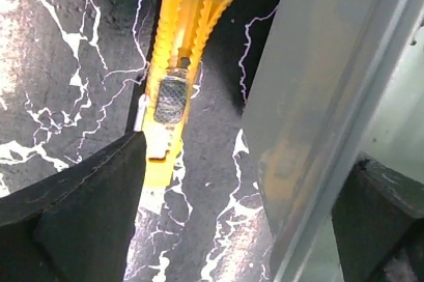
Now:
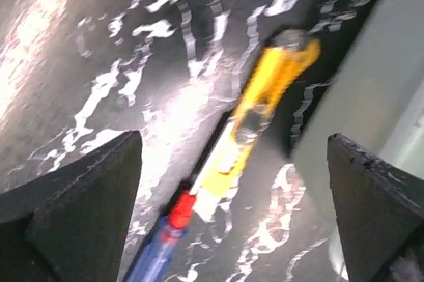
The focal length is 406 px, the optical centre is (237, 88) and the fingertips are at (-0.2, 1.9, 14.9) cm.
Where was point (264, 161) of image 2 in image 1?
[211, 129]
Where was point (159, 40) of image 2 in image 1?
[4, 16]
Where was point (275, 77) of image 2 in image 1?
[189, 27]
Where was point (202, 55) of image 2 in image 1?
[75, 21]
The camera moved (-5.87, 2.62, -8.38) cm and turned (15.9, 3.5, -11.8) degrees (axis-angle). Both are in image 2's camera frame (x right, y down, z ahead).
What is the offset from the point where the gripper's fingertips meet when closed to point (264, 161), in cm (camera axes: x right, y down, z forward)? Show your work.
Same point in image 1: (211, 129)
Lens distortion: small
With the camera's turn undone = (211, 129) rotated by (-15.9, -3.5, 11.8) degrees = (163, 240)
Parallax in x = 163 - 264 = -101 px
Pixels from centre = 163 - 237 = -74 px
Depth = (focal length * move right - pixels from centre * move ahead) / parallax = (406 * (-5.87) - (-74) * (-8.38)) / (-101) = (-2383.22 - 620.12) / (-101) = -3003.34 / (-101) = 29.7 cm
Right of the camera = (x - centre x) * depth / focal length = (264 - 237) * 29.7 / 406 = 2.0 cm
Down from the camera = (y - centre y) * depth / focal length = (161 - 88) * 29.7 / 406 = 5.3 cm
From the fingertips = (right, down, depth) - fingertips = (2.0, 5.3, 29.7) - (-0.2, 1.9, 14.9) = (2.2, 3.4, 14.8) cm
Between the fingers? no
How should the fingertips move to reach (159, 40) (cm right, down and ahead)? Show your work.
Same point in image 1: (4, 16)
Lens distortion: small
With the camera's turn undone = (4, 16) rotated by (-15.9, -3.5, 11.8) degrees = (-15, 79)
Parallax in x = -15 - 159 = -174 px
Pixels from centre = -15 - 237 = -252 px
Depth = (focal length * move right - pixels from centre * move ahead) / parallax = (406 * (-5.87) - (-252) * (-8.38)) / (-174) = (-2383.22 - 2111.76) / (-174) = -4494.98 / (-174) = 25.8 cm
Right of the camera = (x - centre x) * depth / focal length = (159 - 237) * 25.8 / 406 = -5.0 cm
Down from the camera = (y - centre y) * depth / focal length = (40 - 88) * 25.8 / 406 = -3.1 cm
From the fingertips = (right, down, depth) - fingertips = (-5.0, -3.1, 25.8) - (-0.2, 1.9, 14.9) = (-4.8, -5.0, 10.9) cm
Between the fingers? no
